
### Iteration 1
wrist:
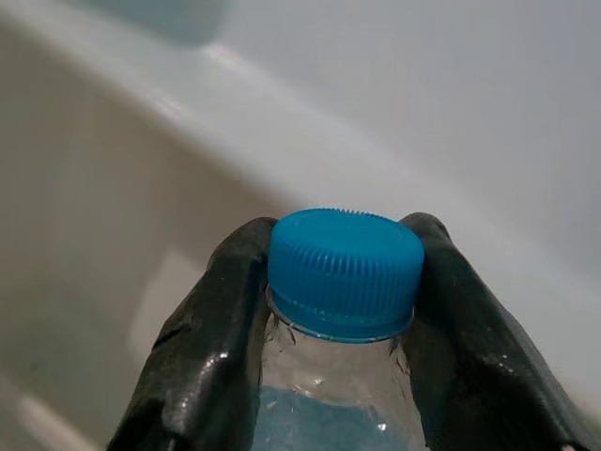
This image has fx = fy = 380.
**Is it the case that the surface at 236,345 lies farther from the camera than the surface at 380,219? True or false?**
false

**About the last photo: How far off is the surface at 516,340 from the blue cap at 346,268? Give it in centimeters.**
2.9 cm

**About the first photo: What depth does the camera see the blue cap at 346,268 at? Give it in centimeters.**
6.5 cm


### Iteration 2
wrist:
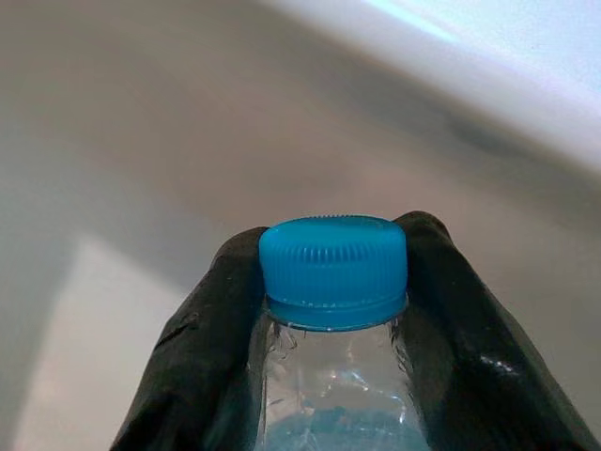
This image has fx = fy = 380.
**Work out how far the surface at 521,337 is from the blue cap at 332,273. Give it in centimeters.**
3.3 cm

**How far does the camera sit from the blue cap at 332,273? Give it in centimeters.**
7.1 cm

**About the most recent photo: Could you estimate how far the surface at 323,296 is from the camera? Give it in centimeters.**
7.2 cm


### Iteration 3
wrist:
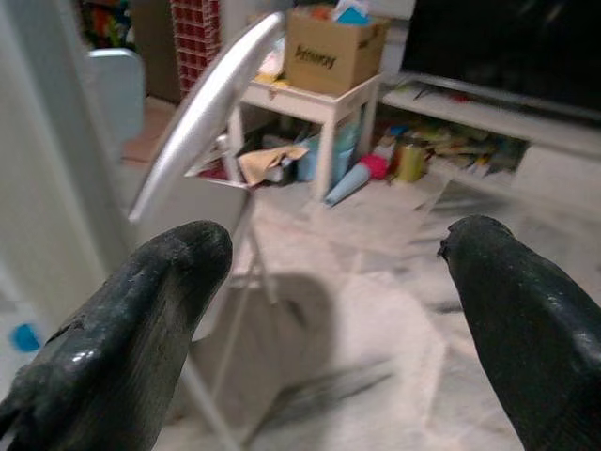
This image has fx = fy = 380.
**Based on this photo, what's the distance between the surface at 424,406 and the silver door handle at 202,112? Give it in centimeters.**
82.3 cm

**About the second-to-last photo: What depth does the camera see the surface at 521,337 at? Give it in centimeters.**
6.2 cm

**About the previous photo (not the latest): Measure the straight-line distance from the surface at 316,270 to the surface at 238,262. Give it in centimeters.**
1.5 cm

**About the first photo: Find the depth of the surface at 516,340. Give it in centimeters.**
6.1 cm

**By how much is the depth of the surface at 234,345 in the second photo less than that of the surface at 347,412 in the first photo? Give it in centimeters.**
2.2 cm

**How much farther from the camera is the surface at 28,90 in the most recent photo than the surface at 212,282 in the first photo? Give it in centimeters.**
18.8 cm

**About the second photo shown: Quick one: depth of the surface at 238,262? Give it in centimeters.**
7.3 cm

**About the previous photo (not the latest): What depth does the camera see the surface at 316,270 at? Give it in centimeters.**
7.1 cm

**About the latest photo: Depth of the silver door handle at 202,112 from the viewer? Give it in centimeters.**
36.5 cm

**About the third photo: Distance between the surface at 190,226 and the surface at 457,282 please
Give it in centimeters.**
6.9 cm

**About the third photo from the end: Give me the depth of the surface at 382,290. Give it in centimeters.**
6.7 cm

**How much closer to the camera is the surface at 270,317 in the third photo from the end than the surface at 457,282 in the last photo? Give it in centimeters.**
2.3 cm

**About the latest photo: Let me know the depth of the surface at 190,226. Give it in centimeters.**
9.6 cm

